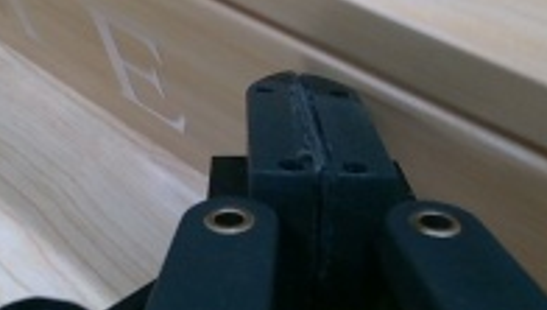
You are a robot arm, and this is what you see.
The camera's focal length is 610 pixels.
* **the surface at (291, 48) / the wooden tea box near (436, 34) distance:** 0.9 in
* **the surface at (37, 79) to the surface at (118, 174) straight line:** 2.0 in
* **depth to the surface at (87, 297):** 6.2 in
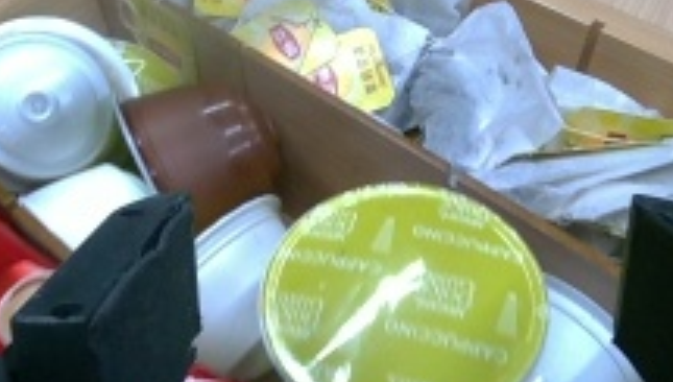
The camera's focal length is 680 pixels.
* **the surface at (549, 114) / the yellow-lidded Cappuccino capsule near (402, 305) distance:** 2.7 in
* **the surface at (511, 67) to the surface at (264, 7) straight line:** 3.2 in
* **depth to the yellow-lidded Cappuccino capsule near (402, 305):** 4.8 in
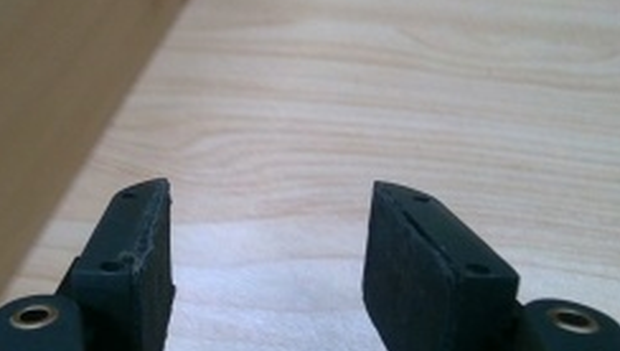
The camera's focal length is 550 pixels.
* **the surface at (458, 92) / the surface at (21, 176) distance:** 5.9 in
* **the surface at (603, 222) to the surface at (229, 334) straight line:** 4.3 in
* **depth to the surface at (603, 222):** 6.7 in
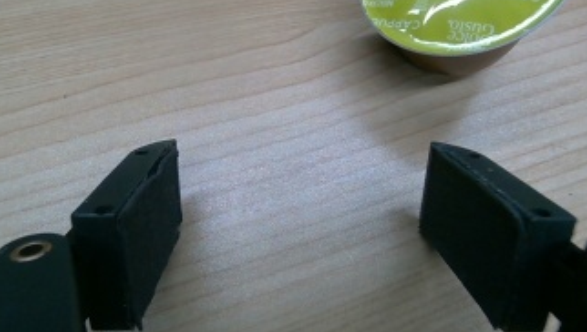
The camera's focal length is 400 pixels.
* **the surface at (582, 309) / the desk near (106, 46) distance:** 5.6 in
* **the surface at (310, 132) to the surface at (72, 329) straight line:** 3.5 in
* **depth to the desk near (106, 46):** 5.2 in
